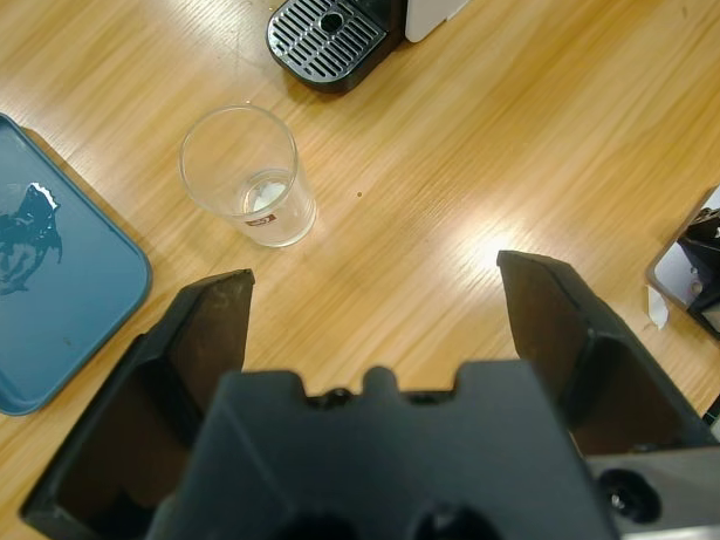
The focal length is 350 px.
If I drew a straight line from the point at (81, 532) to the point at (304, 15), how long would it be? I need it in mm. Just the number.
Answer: 345
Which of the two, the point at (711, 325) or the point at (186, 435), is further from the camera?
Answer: point at (711, 325)
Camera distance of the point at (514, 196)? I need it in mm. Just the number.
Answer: 287
